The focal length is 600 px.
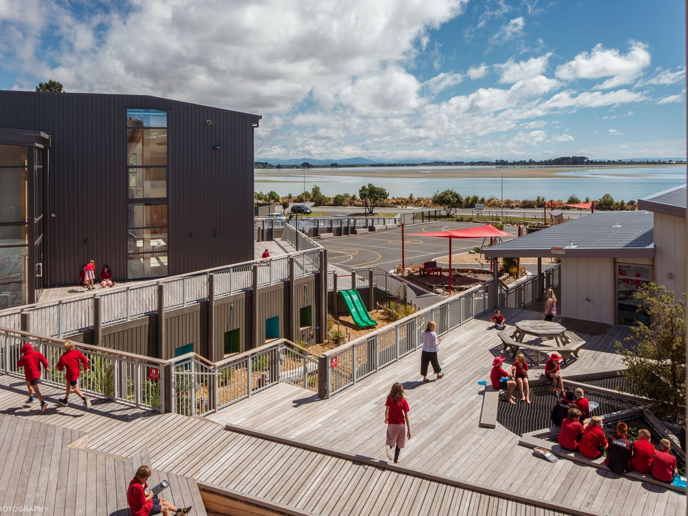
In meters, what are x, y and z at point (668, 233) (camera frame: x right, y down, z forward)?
(9.05, -0.68, 17.00)

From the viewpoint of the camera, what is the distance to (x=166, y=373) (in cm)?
987

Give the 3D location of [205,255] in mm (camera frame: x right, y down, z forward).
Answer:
(-5479, -107, 23366)

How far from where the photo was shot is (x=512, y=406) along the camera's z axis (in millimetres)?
11685

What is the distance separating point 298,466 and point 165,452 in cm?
198

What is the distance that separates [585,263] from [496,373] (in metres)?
7.69

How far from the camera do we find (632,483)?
8.48 meters

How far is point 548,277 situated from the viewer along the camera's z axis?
22246mm

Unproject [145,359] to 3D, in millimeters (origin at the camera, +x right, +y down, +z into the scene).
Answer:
(-3361, 1729, 9944)

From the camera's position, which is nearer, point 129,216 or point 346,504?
point 346,504

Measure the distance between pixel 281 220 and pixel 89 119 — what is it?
1611 cm

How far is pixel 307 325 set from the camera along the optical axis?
23.4m

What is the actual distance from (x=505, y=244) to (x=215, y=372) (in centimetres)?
1324

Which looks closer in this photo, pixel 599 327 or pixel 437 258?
pixel 599 327

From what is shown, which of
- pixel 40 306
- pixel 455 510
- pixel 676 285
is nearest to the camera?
pixel 455 510

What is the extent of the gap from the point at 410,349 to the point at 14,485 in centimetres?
982

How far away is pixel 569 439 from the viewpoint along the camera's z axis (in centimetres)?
944

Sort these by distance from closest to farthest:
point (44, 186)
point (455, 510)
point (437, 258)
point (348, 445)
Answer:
point (455, 510) < point (348, 445) < point (44, 186) < point (437, 258)

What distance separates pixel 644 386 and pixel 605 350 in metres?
4.59

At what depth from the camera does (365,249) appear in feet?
142

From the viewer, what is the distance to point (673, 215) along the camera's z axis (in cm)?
1636

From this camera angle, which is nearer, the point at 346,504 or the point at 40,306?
the point at 346,504

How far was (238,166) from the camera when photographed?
24.2 m
